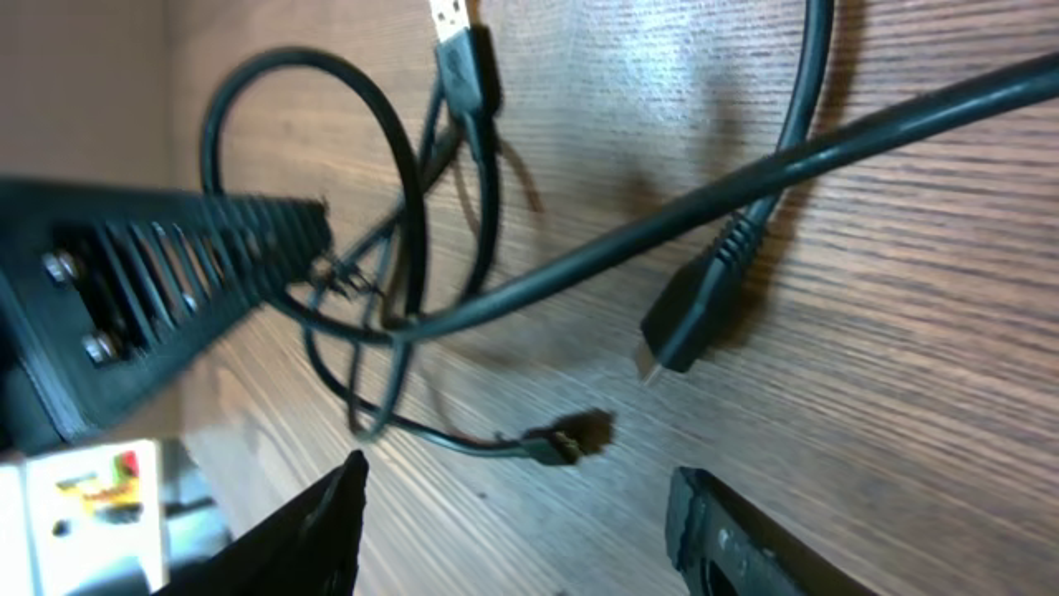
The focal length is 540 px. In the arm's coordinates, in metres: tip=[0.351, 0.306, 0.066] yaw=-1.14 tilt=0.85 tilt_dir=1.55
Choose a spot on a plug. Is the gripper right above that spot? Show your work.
Plug: at (689, 317)
Spot straight below the gripper: (724, 406)
Error right in the picture ~ -0.004 m
Error up in the picture ~ 0.026 m
Picture right, in the arm's axes = (cos(yaw), sin(yaw)) = (cos(-1.14), sin(-1.14)) = (0.418, -0.909)
Picture up, in the arm's axes = (-sin(yaw), cos(yaw)) = (0.909, 0.418)
Move = error right * picture right + error up * picture up = -0.004 * (0.418, -0.909) + 0.026 * (0.909, 0.418) = (0.022, 0.015) m
New position = tip + move = (0.351, 0.306) + (0.022, 0.015) = (0.373, 0.321) m
Distance to move = sqrt(0.022**2 + 0.015**2) = 0.027 m
Lined up (within 0.02 m)? 0.027 >= 0.02, so no
